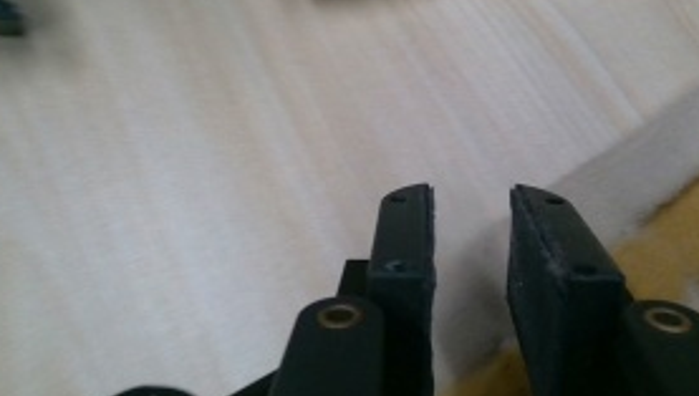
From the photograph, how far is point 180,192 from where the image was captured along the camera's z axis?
0.150 m

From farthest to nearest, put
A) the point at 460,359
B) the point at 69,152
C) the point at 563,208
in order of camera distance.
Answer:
1. the point at 69,152
2. the point at 460,359
3. the point at 563,208

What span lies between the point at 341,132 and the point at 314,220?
0.083ft

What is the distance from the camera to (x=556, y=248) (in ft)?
0.248

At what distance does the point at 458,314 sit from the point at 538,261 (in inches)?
2.10

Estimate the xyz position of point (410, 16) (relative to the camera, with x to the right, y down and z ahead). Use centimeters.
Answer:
(1.8, -5.3, 15.7)

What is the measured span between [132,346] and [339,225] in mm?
57

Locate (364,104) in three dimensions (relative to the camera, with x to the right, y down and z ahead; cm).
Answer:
(0.5, -2.6, 15.0)

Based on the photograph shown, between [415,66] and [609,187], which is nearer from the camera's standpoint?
[609,187]

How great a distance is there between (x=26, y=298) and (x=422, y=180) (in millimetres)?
103

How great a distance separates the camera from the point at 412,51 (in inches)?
6.04

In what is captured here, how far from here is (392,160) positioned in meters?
0.143

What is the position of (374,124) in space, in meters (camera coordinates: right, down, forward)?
(0.007, -0.020, 0.148)

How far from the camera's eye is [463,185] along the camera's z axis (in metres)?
0.138

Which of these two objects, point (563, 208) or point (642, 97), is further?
point (642, 97)

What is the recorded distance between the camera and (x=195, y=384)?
5.22 inches

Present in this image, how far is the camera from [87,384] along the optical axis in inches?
5.39

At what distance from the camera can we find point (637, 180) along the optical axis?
0.430 feet

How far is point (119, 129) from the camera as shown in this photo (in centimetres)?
15.9

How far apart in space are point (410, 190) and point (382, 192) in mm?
43

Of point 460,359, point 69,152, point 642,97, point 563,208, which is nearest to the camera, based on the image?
point 563,208

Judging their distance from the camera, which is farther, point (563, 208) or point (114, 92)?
point (114, 92)

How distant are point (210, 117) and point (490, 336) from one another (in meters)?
0.094
